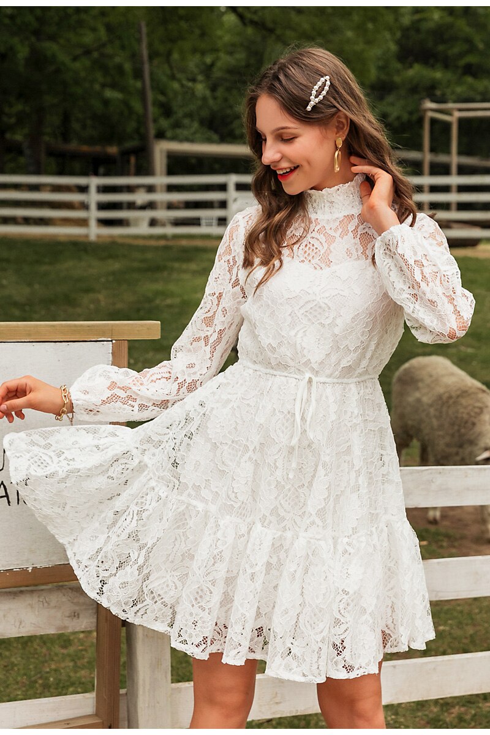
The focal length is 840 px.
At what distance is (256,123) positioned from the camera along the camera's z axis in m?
2.06

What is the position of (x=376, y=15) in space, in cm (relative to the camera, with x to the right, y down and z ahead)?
(246, -660, 1568)

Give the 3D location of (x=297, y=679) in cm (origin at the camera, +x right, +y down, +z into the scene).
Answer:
(12, 70, 187)

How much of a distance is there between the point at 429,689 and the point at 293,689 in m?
0.51

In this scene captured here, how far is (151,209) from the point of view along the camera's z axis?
60.4ft

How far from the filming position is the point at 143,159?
78.2 ft

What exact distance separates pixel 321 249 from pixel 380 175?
22 centimetres

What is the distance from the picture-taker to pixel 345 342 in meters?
1.96

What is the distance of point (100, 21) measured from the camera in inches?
668

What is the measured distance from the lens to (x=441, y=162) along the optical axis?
21672 mm

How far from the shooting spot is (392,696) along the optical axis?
2.83 metres

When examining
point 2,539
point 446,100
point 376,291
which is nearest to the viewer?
point 376,291

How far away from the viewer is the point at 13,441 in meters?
2.21

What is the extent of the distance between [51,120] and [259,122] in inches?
854

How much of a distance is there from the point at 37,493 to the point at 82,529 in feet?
0.49

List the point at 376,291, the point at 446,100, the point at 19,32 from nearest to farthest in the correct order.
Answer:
the point at 376,291
the point at 19,32
the point at 446,100

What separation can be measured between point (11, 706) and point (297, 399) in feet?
4.41

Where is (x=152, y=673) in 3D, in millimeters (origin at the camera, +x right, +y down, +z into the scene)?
(-273, 905, 2477)

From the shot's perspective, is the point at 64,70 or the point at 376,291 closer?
the point at 376,291

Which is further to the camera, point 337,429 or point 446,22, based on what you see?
point 446,22

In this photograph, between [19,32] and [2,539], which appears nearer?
[2,539]

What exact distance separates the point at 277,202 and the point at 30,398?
80 centimetres

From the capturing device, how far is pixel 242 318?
220cm
